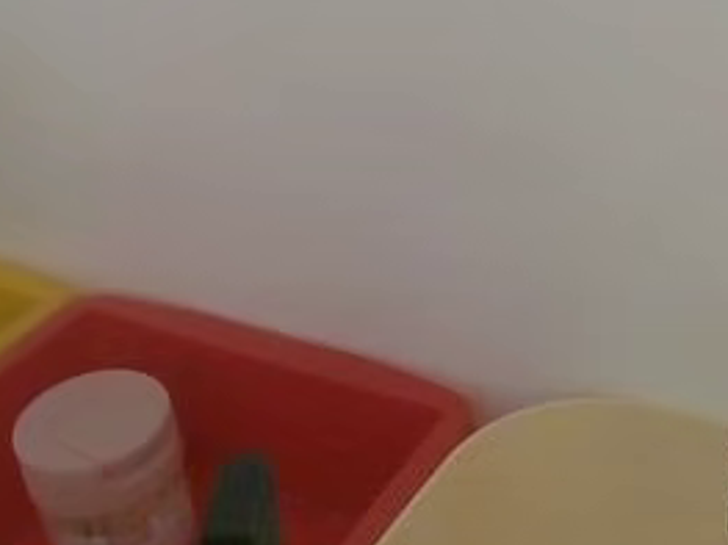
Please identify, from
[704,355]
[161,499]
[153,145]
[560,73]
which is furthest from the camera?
[153,145]

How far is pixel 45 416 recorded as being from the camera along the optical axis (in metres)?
0.36

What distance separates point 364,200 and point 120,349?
0.13 meters

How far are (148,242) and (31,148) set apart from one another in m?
0.06

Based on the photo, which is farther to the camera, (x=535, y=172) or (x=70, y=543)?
(x=70, y=543)

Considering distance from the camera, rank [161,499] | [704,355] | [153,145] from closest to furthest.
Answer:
[704,355] < [161,499] < [153,145]

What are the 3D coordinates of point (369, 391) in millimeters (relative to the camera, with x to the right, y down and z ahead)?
(2, 40, 371)

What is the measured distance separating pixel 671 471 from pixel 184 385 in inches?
7.28

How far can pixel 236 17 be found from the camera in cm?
35.1

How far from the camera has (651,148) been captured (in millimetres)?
300

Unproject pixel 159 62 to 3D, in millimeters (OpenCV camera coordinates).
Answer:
(-69, -72, 377)

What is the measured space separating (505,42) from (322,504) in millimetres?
192

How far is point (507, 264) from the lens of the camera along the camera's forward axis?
0.35m

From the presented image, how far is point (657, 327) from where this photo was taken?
0.33 m

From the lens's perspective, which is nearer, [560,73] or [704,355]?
[560,73]

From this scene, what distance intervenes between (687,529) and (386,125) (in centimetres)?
16.1

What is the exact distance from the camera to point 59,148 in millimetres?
427

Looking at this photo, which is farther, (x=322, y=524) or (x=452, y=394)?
(x=322, y=524)

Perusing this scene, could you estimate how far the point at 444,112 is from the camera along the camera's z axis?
329mm

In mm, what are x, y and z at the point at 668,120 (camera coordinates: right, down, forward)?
(84, -42, 293)

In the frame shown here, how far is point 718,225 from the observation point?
30.1 centimetres

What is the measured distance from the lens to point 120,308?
431 millimetres

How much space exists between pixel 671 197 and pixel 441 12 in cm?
8.5
